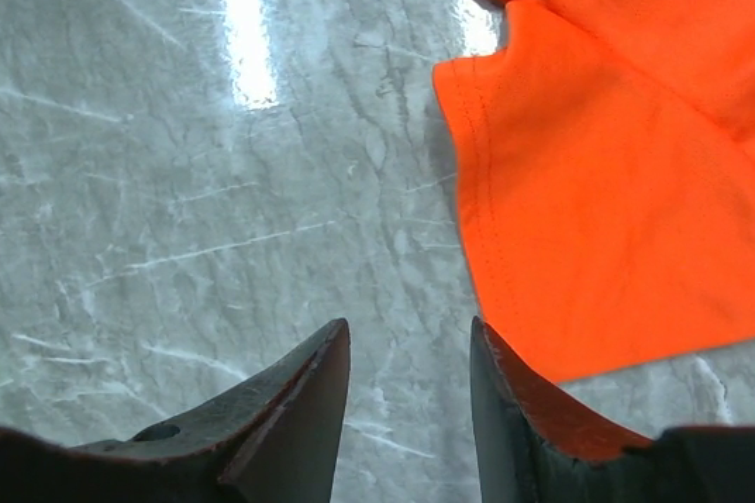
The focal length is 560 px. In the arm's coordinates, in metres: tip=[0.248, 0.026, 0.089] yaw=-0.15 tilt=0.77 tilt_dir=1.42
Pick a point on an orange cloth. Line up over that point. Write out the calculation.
Orange cloth: pixel (661, 135)
Where the gripper would land: (414, 290)
Error right in the picture ≈ 0.098 m
Error up in the picture ≈ 0.062 m
Picture right, in the arm's axes = (cos(yaw), sin(yaw)) = (cos(-0.15), sin(-0.15)) = (0.989, -0.149)
Picture up, in the arm's axes = (-sin(yaw), cos(yaw)) = (0.149, 0.989)
Move = error right * picture right + error up * picture up = 0.098 * (0.989, -0.149) + 0.062 * (0.149, 0.989) = (0.106, 0.047) m
Goal = tip + move = (0.248, 0.026) + (0.106, 0.047) = (0.354, 0.073) m
Length of the move = sqrt(0.106^2 + 0.047^2) = 0.116 m
Lined up before the move (within 0.02 m)? 0.116 >= 0.02, so no
